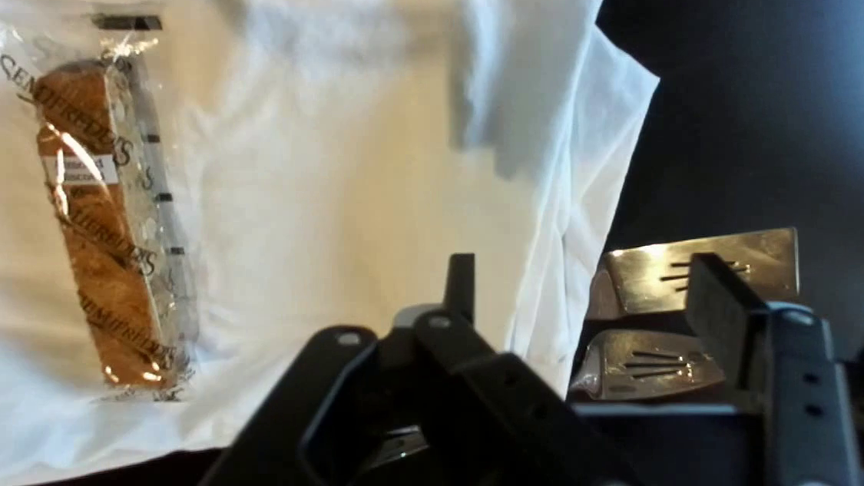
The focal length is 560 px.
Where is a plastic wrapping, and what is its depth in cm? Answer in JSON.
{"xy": [81, 62], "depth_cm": 18.8}
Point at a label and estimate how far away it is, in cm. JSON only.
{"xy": [77, 176], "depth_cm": 19.0}
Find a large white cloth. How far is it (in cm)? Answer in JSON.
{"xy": [408, 99], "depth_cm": 22.9}
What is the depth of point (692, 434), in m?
0.091
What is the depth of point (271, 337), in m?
0.258
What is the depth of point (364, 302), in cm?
26.6
